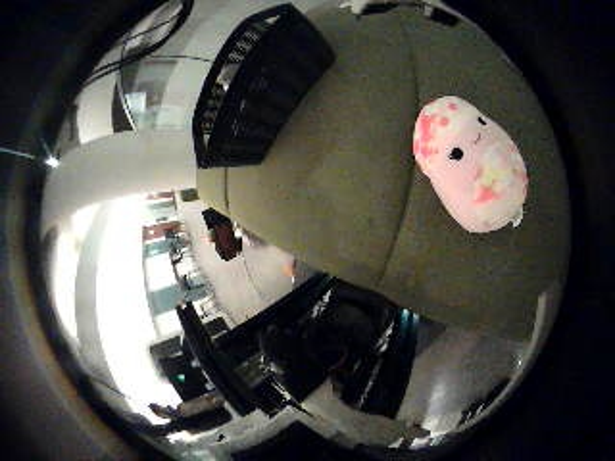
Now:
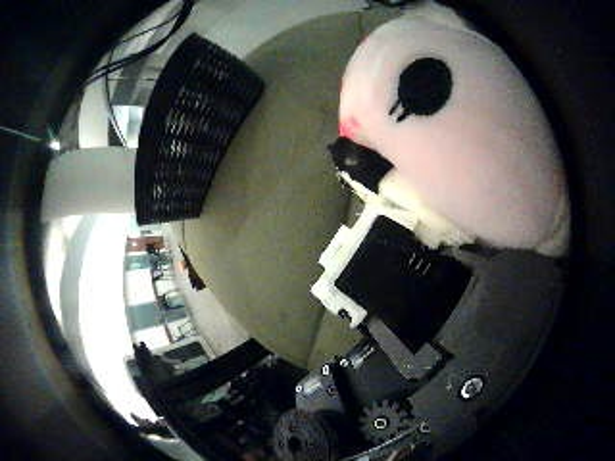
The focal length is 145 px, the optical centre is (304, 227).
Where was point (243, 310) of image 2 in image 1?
[315, 236]
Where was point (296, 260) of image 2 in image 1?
[383, 169]
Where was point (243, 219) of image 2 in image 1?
[326, 149]
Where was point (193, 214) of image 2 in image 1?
[259, 158]
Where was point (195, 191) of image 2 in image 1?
[267, 134]
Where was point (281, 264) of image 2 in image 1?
[368, 175]
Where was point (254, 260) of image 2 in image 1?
[339, 179]
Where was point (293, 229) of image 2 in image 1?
[379, 147]
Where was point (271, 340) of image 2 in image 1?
[347, 258]
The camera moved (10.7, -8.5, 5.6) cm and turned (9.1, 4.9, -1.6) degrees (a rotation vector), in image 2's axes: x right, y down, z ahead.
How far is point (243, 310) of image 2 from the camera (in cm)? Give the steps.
In image 1: (315, 236)
Lens distortion: too large to triangulate
Depth ~ 22.8 cm
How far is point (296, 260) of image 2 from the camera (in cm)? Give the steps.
In image 1: (383, 169)
Lens distortion: too large to triangulate
Depth ~ 15.0 cm
